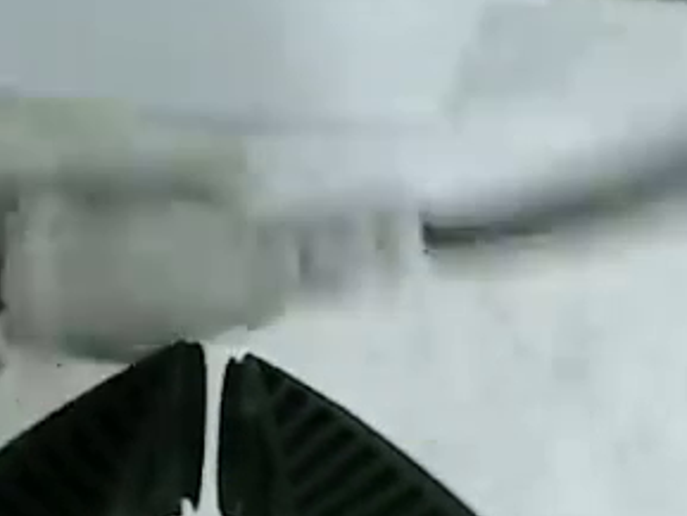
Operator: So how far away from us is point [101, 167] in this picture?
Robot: Close to 4.5 in.
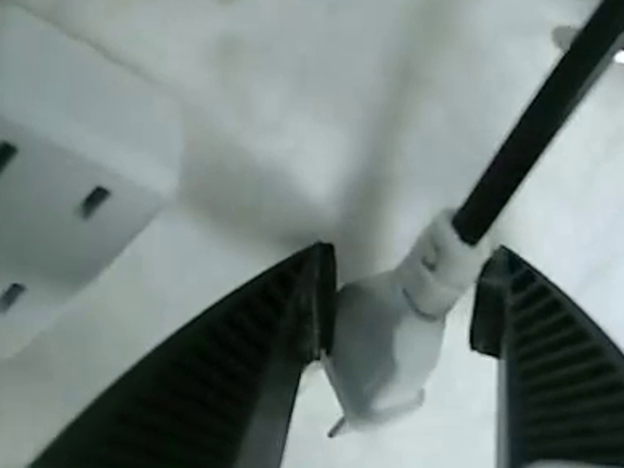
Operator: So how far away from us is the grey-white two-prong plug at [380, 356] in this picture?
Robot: Close to 5.0 in.
